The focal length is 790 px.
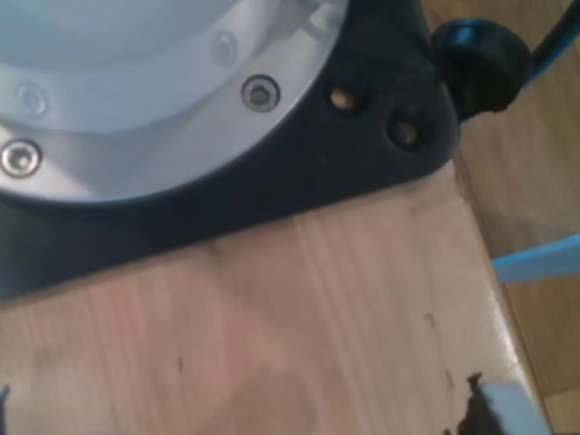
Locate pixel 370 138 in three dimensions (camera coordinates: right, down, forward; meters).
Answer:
(0.019, -0.019, 0.191)

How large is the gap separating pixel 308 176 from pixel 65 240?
0.058 meters

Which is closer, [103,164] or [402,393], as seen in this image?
[103,164]

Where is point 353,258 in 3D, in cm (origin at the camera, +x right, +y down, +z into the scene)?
(1.5, 1.0, 19.1)

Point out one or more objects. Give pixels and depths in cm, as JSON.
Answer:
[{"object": "wooden counter", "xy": [265, 345], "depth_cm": 18.6}]

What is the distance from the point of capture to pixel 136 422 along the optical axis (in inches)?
7.08

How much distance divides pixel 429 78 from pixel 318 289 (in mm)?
59

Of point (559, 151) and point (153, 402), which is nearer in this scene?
point (153, 402)

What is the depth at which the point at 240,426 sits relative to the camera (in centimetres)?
18.3

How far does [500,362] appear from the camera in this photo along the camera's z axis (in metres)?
0.193

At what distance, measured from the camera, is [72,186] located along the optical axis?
16.2 centimetres

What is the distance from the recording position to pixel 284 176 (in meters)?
0.188

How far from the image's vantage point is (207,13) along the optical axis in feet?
0.328

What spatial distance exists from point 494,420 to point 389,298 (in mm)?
76

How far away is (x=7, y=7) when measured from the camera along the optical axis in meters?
0.084

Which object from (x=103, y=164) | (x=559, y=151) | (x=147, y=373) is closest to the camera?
(x=103, y=164)

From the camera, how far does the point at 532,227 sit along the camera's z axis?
1.082m
